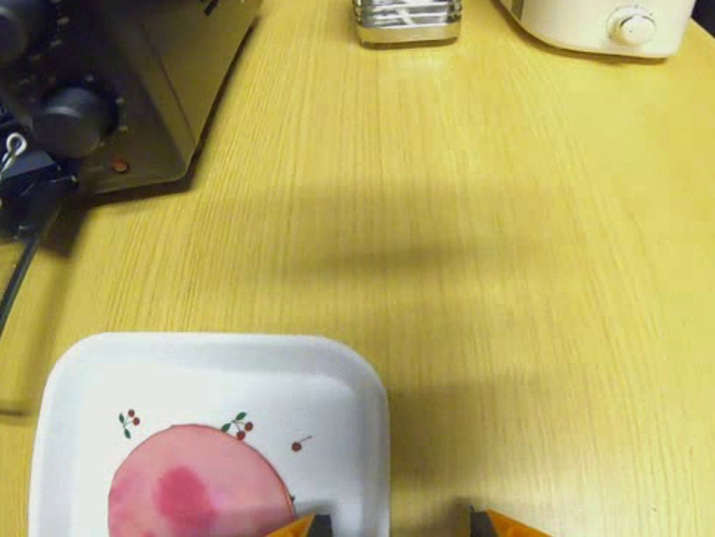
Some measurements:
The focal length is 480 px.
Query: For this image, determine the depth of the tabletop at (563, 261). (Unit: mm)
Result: 197 millimeters
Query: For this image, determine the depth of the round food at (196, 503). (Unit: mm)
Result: 153 millimeters
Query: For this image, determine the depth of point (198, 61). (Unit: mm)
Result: 233 millimeters
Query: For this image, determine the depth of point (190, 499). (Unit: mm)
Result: 155 millimeters
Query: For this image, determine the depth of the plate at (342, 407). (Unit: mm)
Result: 175 millimeters
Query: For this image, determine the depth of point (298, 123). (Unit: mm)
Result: 261 millimeters
